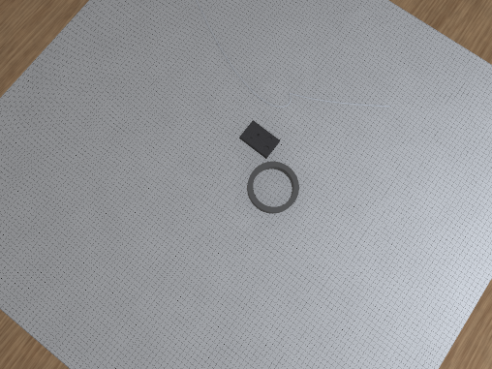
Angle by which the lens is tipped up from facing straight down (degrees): 10
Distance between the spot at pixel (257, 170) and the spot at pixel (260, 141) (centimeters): 6
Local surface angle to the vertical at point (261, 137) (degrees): 89
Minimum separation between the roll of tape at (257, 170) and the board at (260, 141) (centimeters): 1
